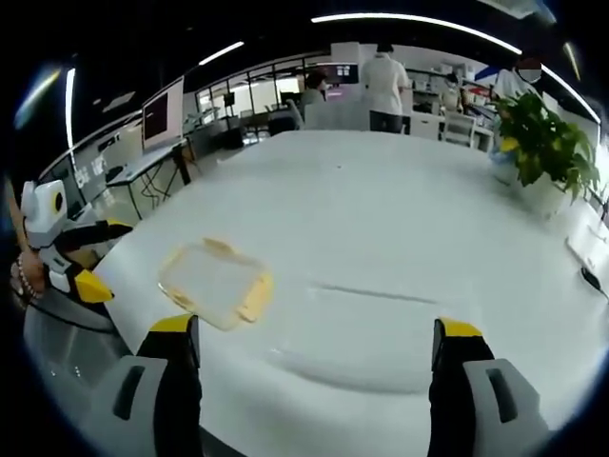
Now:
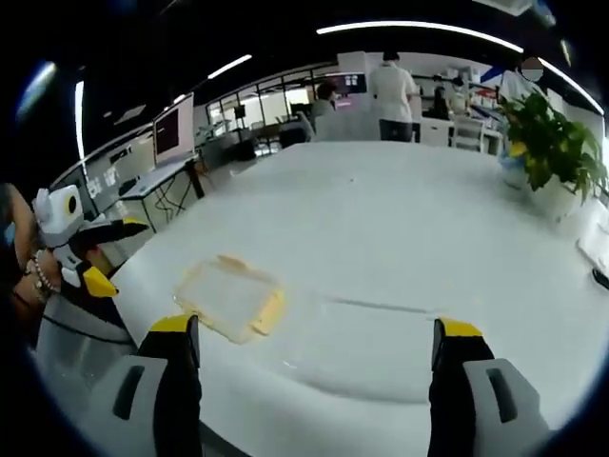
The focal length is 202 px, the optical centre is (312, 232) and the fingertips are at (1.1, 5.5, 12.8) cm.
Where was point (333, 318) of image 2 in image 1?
[322, 304]
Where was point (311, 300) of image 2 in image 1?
[300, 286]
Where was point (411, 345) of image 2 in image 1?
[404, 333]
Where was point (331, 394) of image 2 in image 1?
[323, 385]
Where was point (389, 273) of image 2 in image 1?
[379, 260]
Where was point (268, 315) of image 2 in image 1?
[254, 301]
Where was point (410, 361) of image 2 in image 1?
[404, 350]
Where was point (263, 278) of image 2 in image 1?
[249, 262]
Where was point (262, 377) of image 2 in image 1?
[249, 366]
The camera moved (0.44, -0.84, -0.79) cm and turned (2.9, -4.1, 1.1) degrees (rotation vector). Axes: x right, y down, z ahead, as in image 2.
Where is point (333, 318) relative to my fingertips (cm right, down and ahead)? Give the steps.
Same point in image 1: (322, 304)
Lens distortion: small
Corrected for the turn = (322, 304) rotated by (-2.9, 4.1, -1.1) degrees = (338, 316)
Disparity in x = 338 - 333 = 5 px, too small to triangulate
Estimated depth ≈ 21.4 cm
Right of the camera ≈ 2.4 cm
Down from the camera ≈ 9.8 cm
From the fingertips = (right, down, depth) - fingertips = (2.4, 9.8, 21.4) - (1.1, 5.5, 12.8) = (1.3, 4.3, 8.6) cm
If I closed now, would that point be between the fingertips? no
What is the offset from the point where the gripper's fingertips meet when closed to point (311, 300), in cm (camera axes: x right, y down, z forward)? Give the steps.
Same point in image 1: (300, 286)
Lens distortion: small
Corrected for the turn = (300, 286) rotated by (-2.9, 4.1, -1.1) degrees = (316, 297)
Disparity in x = 316 - 311 = 5 px, too small to triangulate
Estimated depth ≈ 24.0 cm
Right of the camera ≈ -0.1 cm
Down from the camera ≈ 8.4 cm
From the fingertips = (right, down, depth) - fingertips = (-0.1, 8.4, 24.0) - (1.1, 5.5, 12.8) = (-1.2, 2.9, 11.2) cm
If I closed now, would that point be between the fingertips? no
